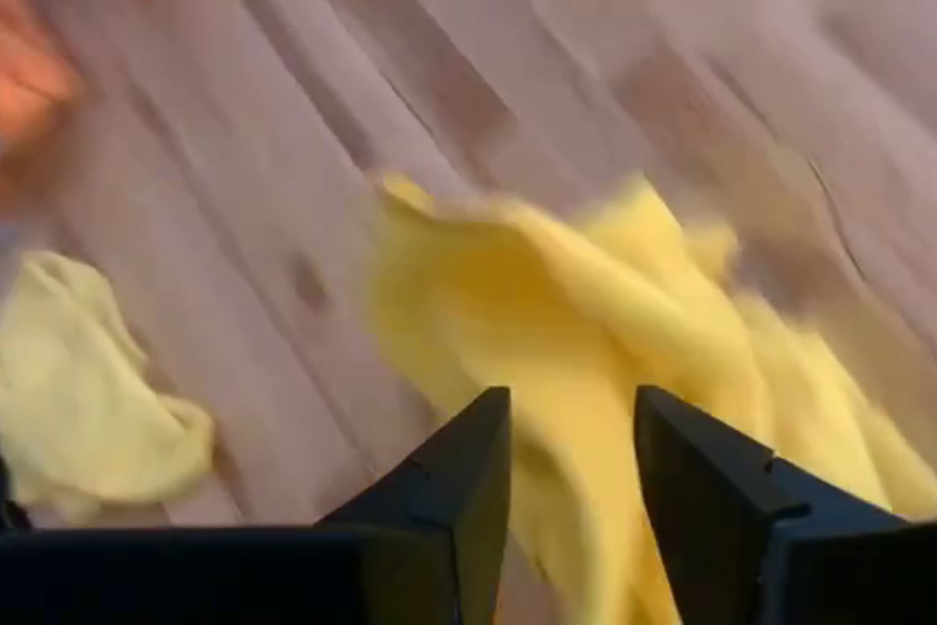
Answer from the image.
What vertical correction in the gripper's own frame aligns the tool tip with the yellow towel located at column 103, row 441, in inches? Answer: Move the gripper 5.1 in down.
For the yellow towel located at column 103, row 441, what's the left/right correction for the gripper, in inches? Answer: Just about 10.1 in left.
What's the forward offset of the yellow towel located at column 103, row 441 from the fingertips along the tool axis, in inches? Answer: 7.1 in or so.
